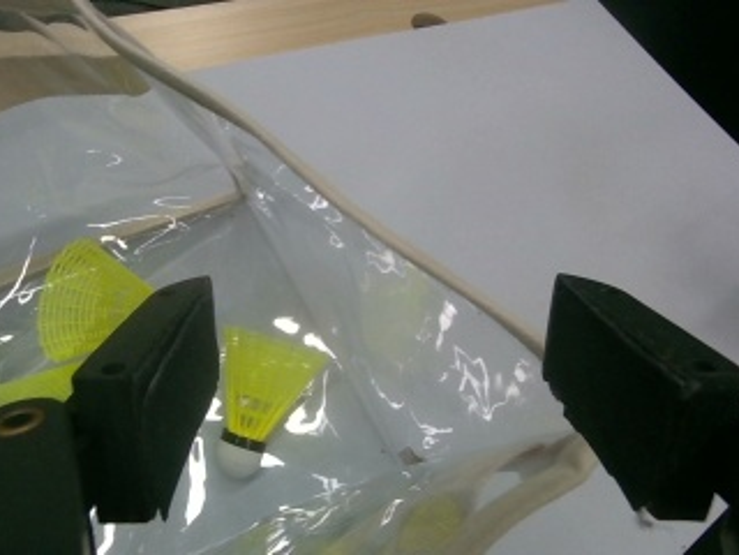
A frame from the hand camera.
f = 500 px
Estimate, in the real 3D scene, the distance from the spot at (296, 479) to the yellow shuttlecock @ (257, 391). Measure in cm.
About 5.9cm.
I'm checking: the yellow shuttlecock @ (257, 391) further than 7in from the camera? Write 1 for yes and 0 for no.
1
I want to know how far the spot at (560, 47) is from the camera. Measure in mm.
About 590mm.
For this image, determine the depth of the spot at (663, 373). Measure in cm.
About 7.2cm.
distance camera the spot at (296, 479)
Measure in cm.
About 29.9cm.
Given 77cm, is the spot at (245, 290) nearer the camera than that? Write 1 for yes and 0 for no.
1
